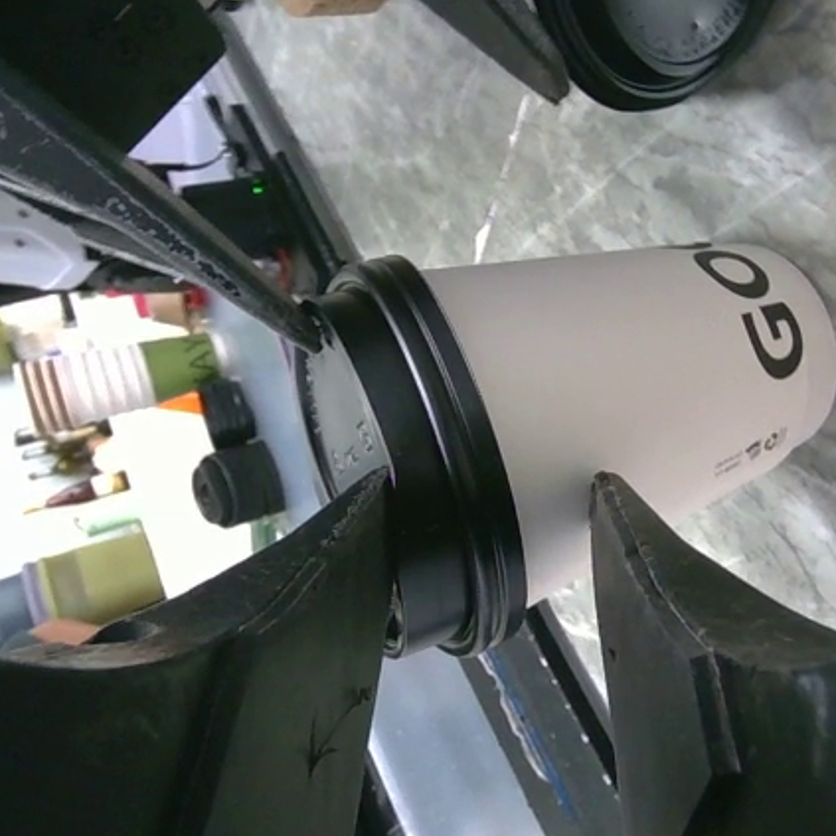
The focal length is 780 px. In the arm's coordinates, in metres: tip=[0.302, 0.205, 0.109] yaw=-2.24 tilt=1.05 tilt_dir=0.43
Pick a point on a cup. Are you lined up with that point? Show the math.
Cup: at (672, 368)
Going straight down, the gripper lands at: (766, 394)
Gap right in the picture ≈ 0.000 m
Gap up in the picture ≈ 0.014 m
Picture right, in the arm's axes = (cos(yaw), sin(yaw)) = (cos(-2.24), sin(-2.24)) = (-0.620, -0.784)
Picture up, in the arm's axes = (-sin(yaw), cos(yaw)) = (0.784, -0.620)
Move = gap right * picture right + gap up * picture up = 0.000 * (-0.620, -0.784) + 0.014 * (0.784, -0.620) = (0.011, -0.009) m
New position = tip + move = (0.302, 0.205) + (0.011, -0.009) = (0.313, 0.196) m
Distance to move = sqrt(0.011^2 + (-0.009)^2) = 0.014 m
Lined up (within 0.02 m)? 0.014 < 0.02, so yes
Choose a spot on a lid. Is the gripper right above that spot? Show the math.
Lid: at (651, 6)
Going straight down, the gripper lands at: (766, 394)
Gap right in the picture ≈ -0.074 m
Gap up in the picture ≈ 0.083 m
Picture right, in the arm's axes = (cos(yaw), sin(yaw)) = (cos(-2.24), sin(-2.24)) = (-0.620, -0.784)
Picture up, in the arm's axes = (-sin(yaw), cos(yaw)) = (0.784, -0.620)
Move = gap right * picture right + gap up * picture up = -0.074 * (-0.620, -0.784) + 0.083 * (0.784, -0.620) = (0.111, 0.007) m
New position = tip + move = (0.302, 0.205) + (0.111, 0.007) = (0.413, 0.212) m
Distance to move = sqrt(0.111^2 + 0.007^2) = 0.111 m
Lined up (within 0.02 m)? 0.111 >= 0.02, so no
